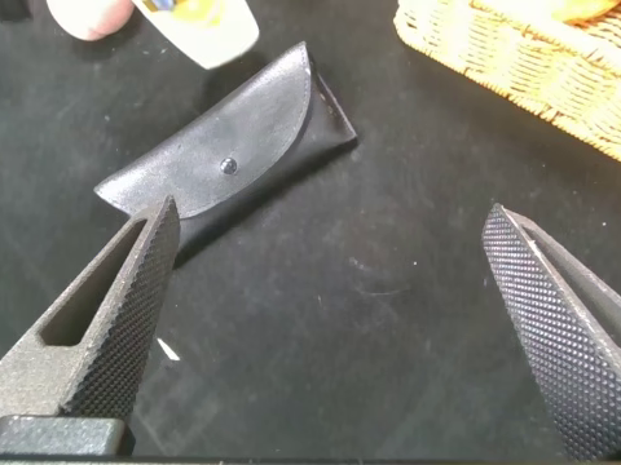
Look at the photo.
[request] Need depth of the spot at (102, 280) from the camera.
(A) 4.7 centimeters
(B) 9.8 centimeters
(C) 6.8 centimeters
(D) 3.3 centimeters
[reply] B
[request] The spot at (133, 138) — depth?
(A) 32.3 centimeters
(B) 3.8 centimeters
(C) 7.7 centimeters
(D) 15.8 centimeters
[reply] A
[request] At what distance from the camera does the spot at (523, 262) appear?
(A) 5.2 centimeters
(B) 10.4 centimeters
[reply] B
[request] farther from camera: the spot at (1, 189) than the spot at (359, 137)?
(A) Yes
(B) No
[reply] A
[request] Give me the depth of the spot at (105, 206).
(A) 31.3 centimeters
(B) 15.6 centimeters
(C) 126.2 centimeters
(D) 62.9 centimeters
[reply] A
